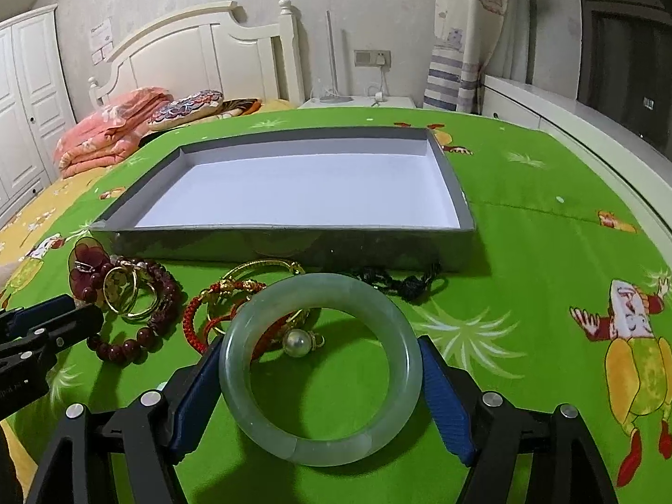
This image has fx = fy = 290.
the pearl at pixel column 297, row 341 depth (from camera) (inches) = 5.1
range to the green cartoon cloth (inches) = 5.1
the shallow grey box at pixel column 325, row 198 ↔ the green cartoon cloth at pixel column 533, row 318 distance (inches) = 6.9
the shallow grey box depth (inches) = 9.0
